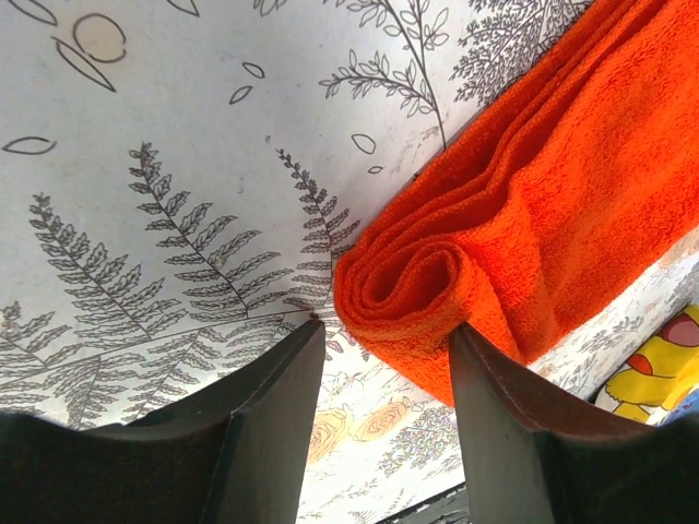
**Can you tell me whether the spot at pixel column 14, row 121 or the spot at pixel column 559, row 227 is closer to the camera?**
The spot at pixel column 14, row 121

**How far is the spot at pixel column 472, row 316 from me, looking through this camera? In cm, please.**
Approx. 13.6 centimeters

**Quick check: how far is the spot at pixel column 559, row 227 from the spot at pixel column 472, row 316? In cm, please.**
Approx. 5.2 centimeters

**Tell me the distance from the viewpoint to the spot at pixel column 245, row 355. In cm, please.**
Approx. 14.1 centimeters

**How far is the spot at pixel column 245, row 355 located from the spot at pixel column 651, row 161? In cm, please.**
Approx. 16.0 centimeters

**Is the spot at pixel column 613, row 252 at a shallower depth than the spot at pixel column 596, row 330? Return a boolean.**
True

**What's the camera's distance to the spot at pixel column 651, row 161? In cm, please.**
Approx. 16.6 centimeters

